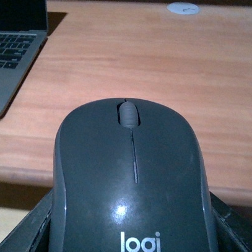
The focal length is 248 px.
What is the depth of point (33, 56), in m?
0.357
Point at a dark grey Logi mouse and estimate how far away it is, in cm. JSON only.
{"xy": [133, 171], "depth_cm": 8.0}
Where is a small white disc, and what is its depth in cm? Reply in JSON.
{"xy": [182, 8], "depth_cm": 53.4}
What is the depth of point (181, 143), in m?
0.090
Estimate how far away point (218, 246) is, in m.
0.076
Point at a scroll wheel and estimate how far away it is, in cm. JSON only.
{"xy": [127, 113], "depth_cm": 9.8}
